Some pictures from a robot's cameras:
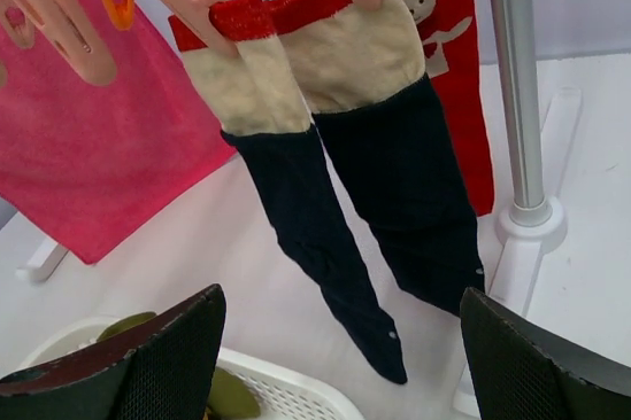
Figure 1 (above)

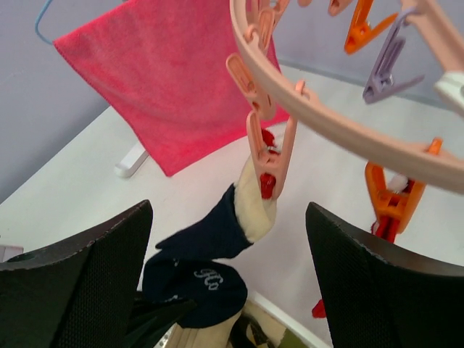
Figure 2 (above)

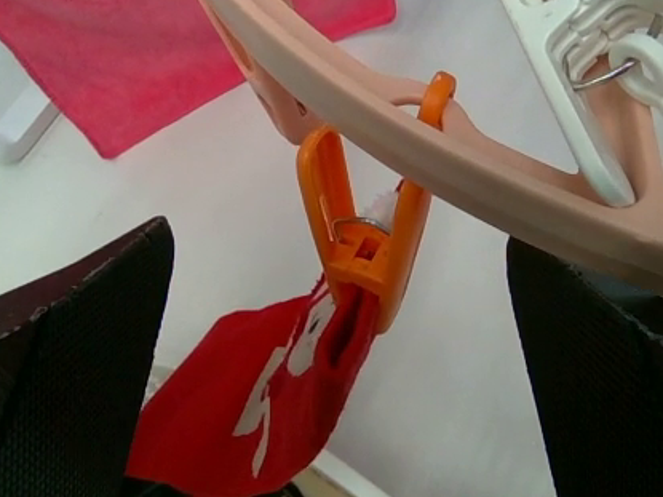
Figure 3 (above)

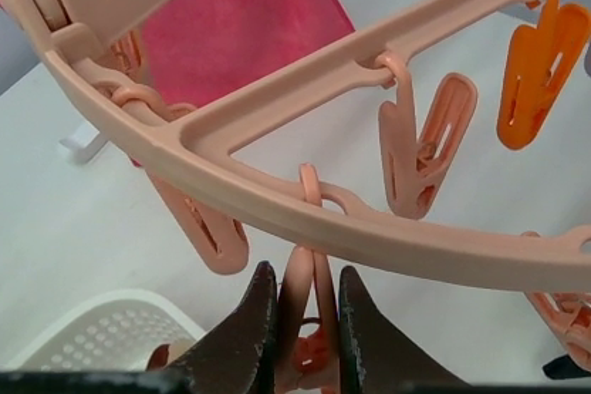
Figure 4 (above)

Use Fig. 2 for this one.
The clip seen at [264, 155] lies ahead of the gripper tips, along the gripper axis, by 5.4 centimetres.
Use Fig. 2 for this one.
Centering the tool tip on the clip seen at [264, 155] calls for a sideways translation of 2.5 centimetres right.
